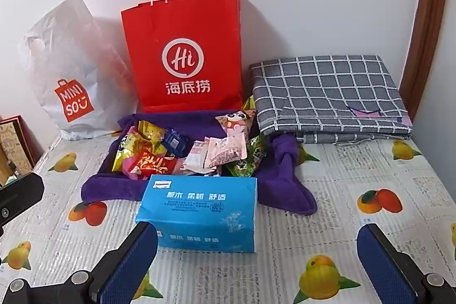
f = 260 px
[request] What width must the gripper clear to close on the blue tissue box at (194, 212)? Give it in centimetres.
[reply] 9.7
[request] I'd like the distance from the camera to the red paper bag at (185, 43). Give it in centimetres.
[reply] 43.5
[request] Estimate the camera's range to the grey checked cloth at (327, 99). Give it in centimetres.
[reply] 52.4
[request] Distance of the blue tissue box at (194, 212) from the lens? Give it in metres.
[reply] 0.297
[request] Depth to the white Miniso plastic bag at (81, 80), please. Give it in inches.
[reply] 16.4
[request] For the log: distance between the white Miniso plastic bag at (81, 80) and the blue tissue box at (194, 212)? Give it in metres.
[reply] 0.381
